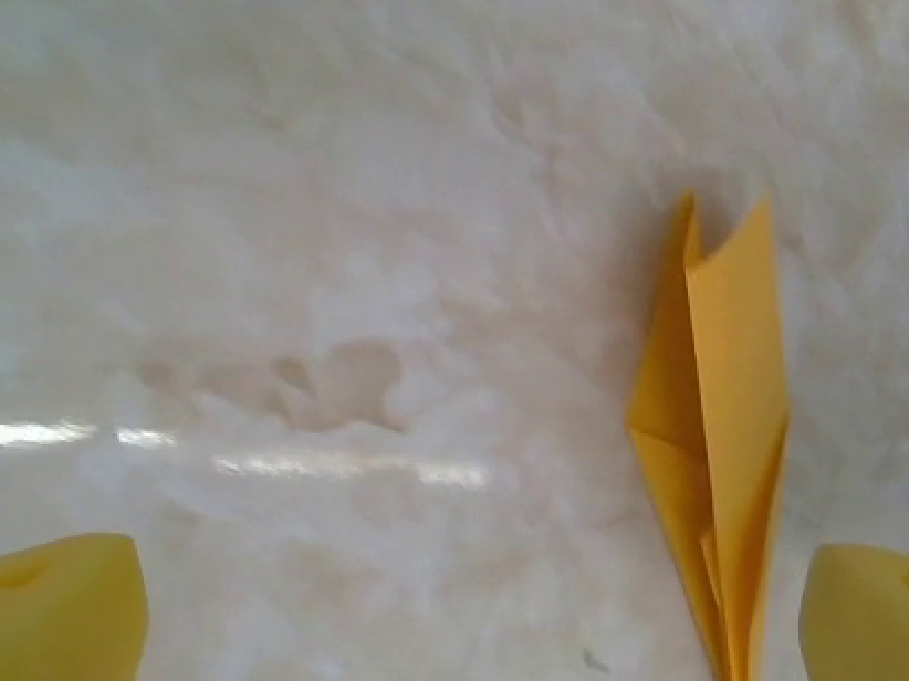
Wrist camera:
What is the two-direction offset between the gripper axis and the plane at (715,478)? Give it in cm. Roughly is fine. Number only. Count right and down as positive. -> (+8, +12)
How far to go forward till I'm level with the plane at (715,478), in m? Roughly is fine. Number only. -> 0.16
